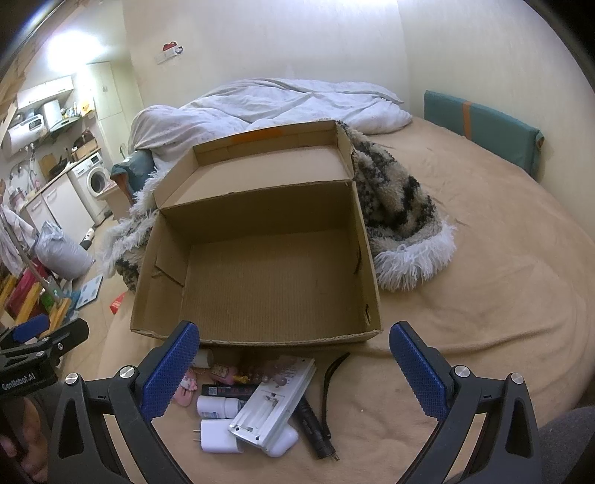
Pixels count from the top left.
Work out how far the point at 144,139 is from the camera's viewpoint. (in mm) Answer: 531 mm
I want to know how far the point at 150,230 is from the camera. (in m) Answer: 0.351 m
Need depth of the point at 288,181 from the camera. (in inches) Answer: 11.1 in
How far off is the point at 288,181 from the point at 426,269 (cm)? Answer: 22.0 cm
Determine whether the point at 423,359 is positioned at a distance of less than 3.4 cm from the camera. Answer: Nope
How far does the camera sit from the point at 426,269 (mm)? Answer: 276 mm
